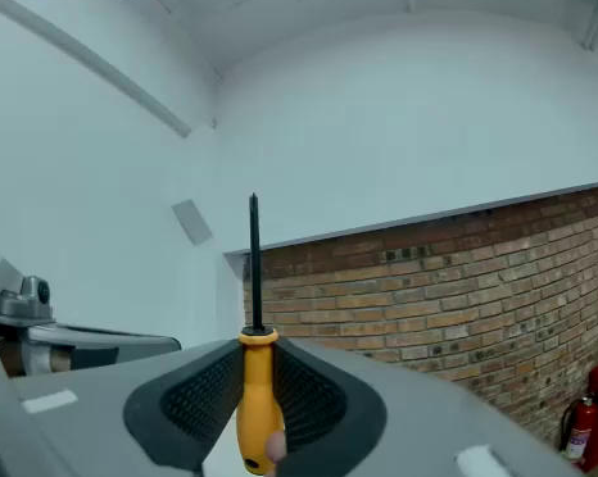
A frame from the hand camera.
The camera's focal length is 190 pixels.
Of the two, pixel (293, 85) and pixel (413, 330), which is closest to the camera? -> pixel (413, 330)
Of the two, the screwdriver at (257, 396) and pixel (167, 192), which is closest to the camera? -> the screwdriver at (257, 396)
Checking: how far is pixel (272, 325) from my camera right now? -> 0.881 meters
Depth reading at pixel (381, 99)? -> 0.846 meters
